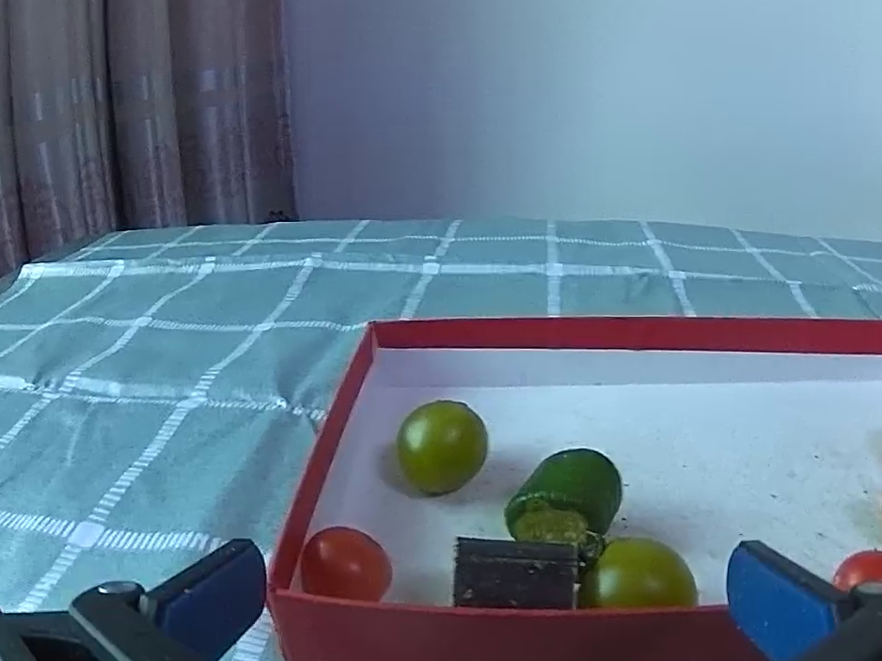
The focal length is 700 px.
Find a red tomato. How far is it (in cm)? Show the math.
Position in the image: (346, 563)
Edges: (301, 555), (391, 573)
Apparent size = √((391 − 301)² + (573 − 555)²) = 92 px
Real size ≈ 2.7 cm
Depth = focal length × real size ÷ apparent size = 700 × 2.7 ÷ 92 = 20.5 cm
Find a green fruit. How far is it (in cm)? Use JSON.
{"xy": [440, 448], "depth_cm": 25.2}
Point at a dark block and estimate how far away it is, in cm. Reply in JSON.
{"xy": [515, 587], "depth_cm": 17.6}
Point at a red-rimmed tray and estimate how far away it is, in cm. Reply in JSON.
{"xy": [499, 640], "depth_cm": 17.1}
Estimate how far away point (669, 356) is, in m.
0.339
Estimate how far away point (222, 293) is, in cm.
47.1
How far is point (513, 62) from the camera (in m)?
1.108
